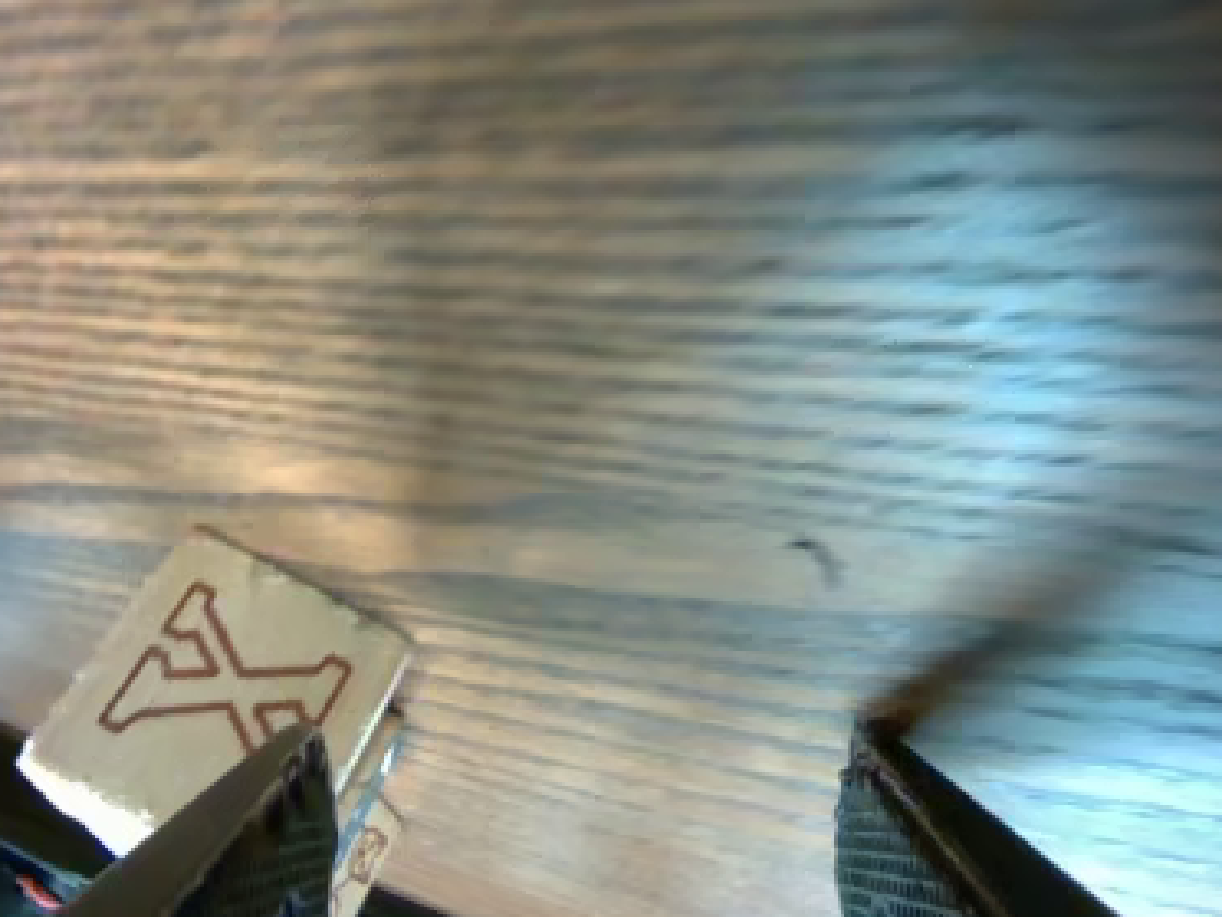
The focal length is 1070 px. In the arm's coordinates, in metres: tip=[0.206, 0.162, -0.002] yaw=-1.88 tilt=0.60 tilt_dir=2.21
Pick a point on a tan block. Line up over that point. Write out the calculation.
Tan block: at (241, 652)
Spot straight below the gripper: (632, 665)
Error right in the picture ≈ -0.043 m
Error up in the picture ≈ -0.014 m
Picture right, in the arm's axes = (cos(yaw), sin(yaw)) = (cos(-1.88), sin(-1.88)) = (-0.304, -0.953)
Picture up, in the arm's axes = (-sin(yaw), cos(yaw)) = (0.953, -0.304)
Move = error right × picture right + error up × picture up = -0.043 × (-0.304, -0.953) + (-0.014) × (0.953, -0.304) = (0.000, 0.045) m
New position = tip + move = (0.206, 0.162) + (0.000, 0.045) = (0.206, 0.207) m
Distance to move = √(0.000² + 0.045²) = 0.045 m
Already lined up (within 0.02 m)? 0.045 ≥ 0.02, so no
